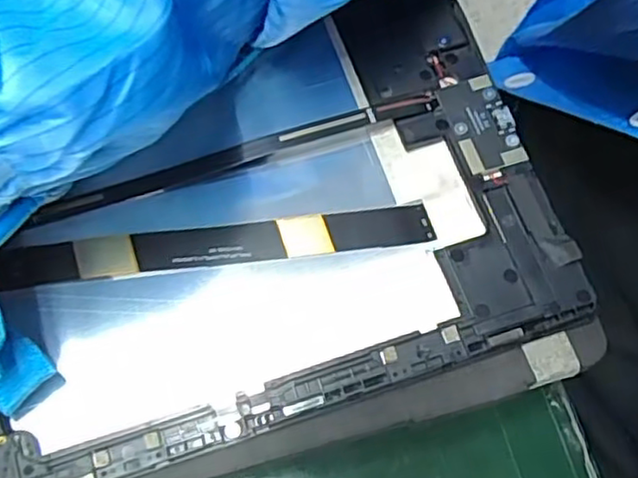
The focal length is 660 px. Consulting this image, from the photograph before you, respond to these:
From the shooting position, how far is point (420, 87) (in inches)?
9.50

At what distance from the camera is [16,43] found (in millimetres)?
151

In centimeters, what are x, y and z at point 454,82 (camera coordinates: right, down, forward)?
(4.9, -5.5, 24.3)

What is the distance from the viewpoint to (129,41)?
16.4 cm

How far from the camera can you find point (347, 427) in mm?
195

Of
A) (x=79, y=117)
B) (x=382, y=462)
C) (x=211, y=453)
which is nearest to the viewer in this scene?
(x=79, y=117)

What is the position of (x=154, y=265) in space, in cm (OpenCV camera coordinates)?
(-5.2, 0.9, 21.5)

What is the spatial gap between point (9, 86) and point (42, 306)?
0.085 meters

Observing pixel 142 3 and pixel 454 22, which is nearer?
pixel 142 3

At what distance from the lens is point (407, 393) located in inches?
7.85

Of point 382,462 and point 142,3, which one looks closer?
point 142,3

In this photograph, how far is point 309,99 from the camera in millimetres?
243

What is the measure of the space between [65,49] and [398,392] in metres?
0.127

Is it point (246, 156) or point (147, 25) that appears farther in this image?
point (246, 156)

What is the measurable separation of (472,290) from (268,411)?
7.4 centimetres

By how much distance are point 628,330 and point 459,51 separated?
21.7 centimetres

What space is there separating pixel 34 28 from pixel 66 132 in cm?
2.5

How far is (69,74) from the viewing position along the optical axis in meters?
0.153

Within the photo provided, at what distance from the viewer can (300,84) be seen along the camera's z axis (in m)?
0.247

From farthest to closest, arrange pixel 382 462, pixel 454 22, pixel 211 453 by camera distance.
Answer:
pixel 454 22
pixel 382 462
pixel 211 453

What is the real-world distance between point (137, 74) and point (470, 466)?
6.05 inches

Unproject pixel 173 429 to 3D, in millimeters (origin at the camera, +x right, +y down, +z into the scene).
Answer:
(-43, 56, 191)

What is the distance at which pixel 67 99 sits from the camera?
15.2 centimetres
